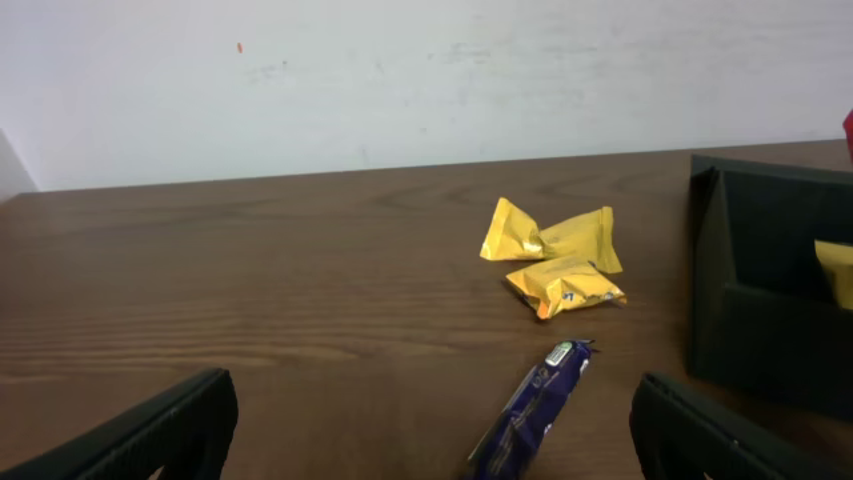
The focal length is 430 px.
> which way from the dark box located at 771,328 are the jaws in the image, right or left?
left
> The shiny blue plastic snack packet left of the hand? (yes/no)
no
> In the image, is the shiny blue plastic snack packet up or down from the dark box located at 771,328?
down
